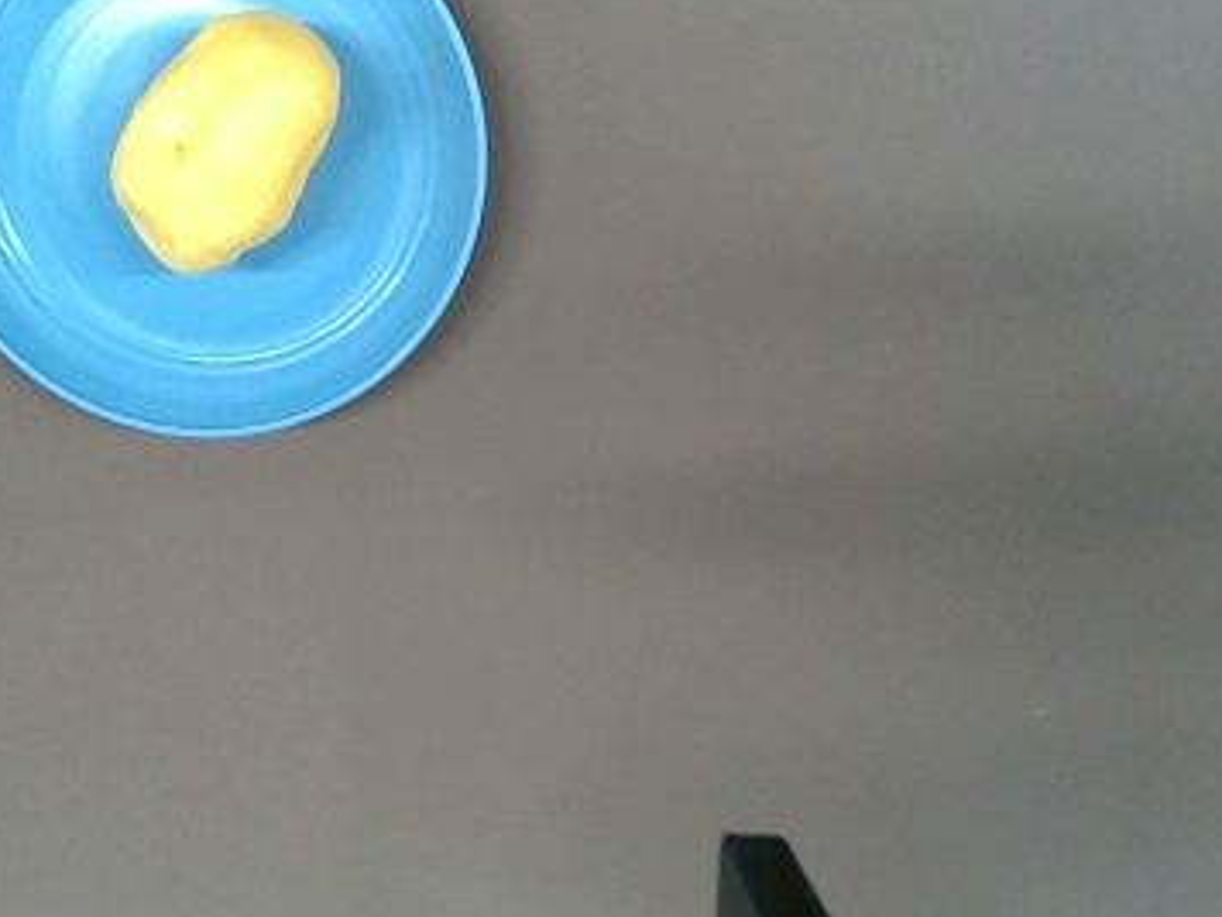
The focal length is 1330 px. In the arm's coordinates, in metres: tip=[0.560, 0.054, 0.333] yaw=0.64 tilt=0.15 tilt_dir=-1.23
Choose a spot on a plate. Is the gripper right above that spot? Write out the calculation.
Plate: at (25, 197)
Where the gripper would land: (426, 318)
Offset right in the image ~ -0.143 m
Offset up in the image ~ 0.043 m
Image right, in the arm's axes = (cos(yaw), sin(yaw)) = (cos(0.64), sin(0.64)) = (0.802, 0.597)
Image up, in the arm's axes = (-sin(yaw), cos(yaw)) = (-0.597, 0.802)
Move = offset right * image right + offset up * image up = -0.143 * (0.802, 0.597) + 0.043 * (-0.597, 0.802) = (-0.140, -0.051) m
Target = tip + move = (0.560, 0.054) + (-0.140, -0.051) = (0.420, 0.003) m
Distance to move = sqrt((-0.140)**2 + (-0.051)**2) = 0.149 m
Lined up (within 0.02 m)? 0.149 >= 0.02, so no
